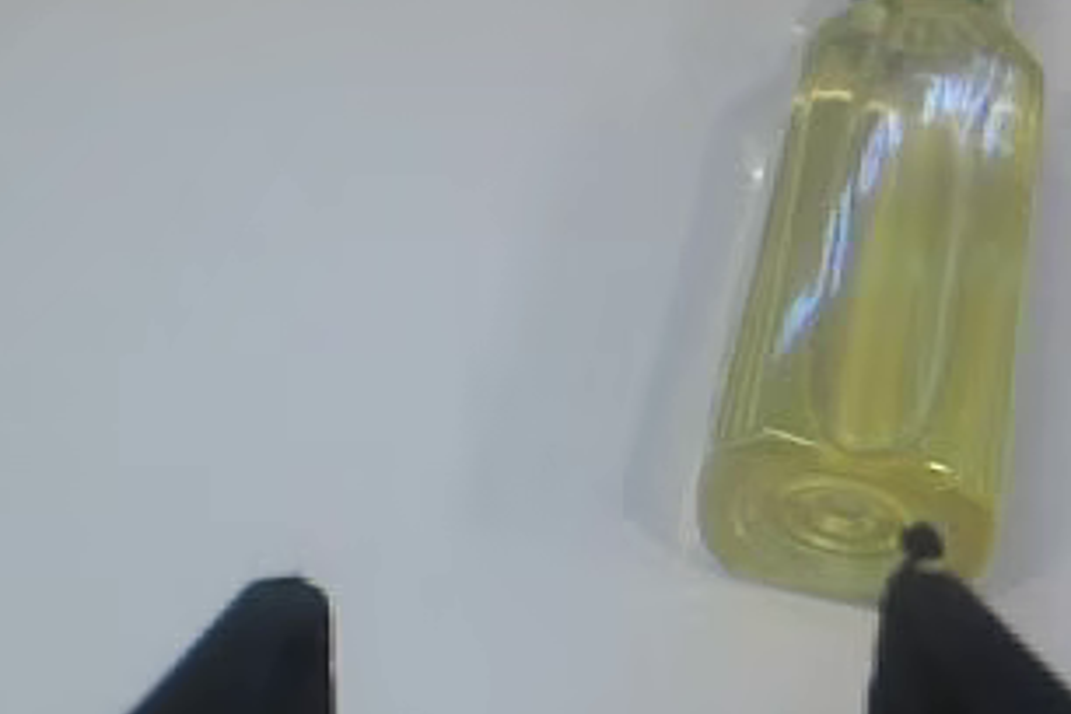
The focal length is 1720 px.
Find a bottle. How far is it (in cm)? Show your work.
Position in the image: (866, 383)
Edges: (771, 199), (1027, 257)
Size in pixels = √((1027 - 771)² + (257 - 199)²) = 262 px
Actual size ≈ 5.8 cm
Distance = focal length · actual size / size in pixels = 1720 · 5.8 / 262 = 38.1 cm
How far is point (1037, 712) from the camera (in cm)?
9.7
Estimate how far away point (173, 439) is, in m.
0.406
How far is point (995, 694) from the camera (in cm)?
9.9
